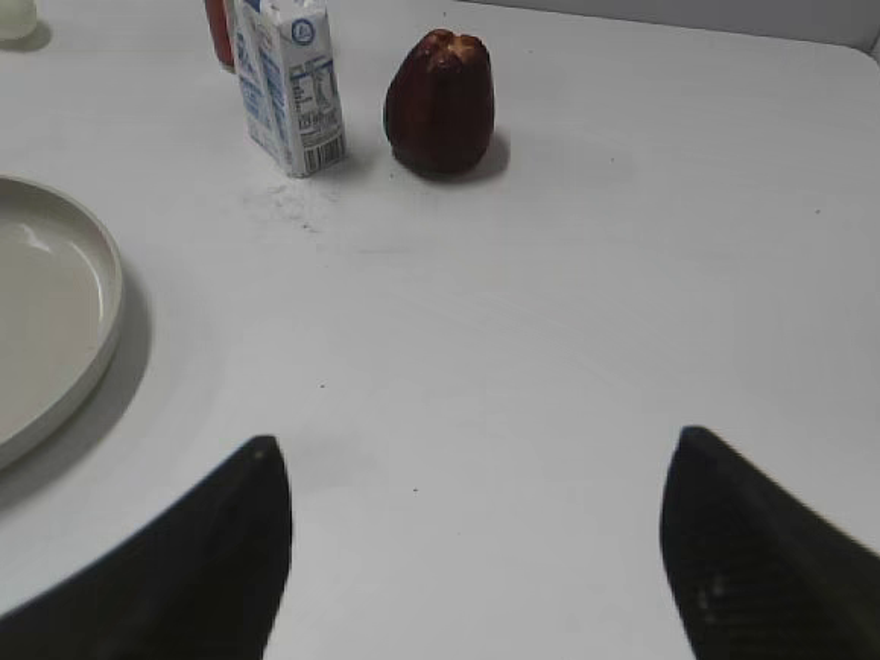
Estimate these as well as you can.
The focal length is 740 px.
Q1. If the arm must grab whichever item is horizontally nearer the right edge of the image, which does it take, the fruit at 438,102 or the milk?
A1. The fruit.

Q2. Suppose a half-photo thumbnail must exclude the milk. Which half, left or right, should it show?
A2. Right.

